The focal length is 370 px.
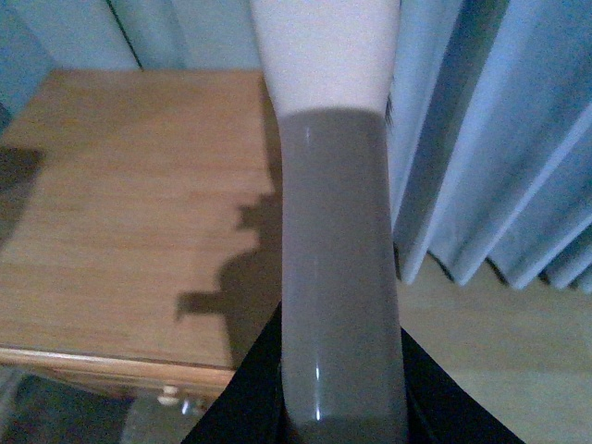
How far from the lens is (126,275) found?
0.326 meters

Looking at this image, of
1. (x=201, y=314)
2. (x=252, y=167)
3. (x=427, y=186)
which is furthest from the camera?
(x=427, y=186)

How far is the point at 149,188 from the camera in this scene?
1.234 feet

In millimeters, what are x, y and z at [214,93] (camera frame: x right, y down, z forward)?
(-99, -160, 443)

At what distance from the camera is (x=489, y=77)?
41.0 centimetres

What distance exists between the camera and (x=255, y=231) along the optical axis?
0.340 m

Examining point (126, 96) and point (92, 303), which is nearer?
point (92, 303)

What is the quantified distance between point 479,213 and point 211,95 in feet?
1.619

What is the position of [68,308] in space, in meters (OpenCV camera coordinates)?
(-0.195, 0.070, 0.313)

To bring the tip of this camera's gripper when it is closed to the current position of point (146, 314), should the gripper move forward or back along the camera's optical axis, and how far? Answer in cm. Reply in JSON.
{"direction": "forward", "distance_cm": 20.6}

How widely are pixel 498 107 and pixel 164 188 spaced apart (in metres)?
0.432

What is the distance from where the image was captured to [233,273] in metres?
0.321

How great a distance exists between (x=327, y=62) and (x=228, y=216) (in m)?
0.281

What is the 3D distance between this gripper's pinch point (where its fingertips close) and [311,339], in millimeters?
33

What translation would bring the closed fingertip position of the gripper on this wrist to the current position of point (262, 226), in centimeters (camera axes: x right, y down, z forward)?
(-3.9, -2.3, 24.3)

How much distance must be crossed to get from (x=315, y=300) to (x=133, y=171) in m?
0.373

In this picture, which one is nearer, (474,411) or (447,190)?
(474,411)

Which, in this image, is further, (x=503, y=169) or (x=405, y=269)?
(x=405, y=269)

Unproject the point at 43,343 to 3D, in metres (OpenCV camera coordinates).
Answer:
(-0.206, 0.096, 0.297)

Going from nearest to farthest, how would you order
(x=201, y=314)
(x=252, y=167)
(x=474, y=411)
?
(x=474, y=411) < (x=201, y=314) < (x=252, y=167)

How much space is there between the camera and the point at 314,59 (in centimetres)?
8.1

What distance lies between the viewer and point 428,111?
20.10 inches

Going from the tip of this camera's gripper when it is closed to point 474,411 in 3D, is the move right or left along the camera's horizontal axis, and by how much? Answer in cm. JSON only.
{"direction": "right", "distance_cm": 2.3}

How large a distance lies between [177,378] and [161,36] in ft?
1.381

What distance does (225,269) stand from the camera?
323 mm

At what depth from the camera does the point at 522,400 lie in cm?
70.1

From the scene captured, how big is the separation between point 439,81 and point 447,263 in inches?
17.44
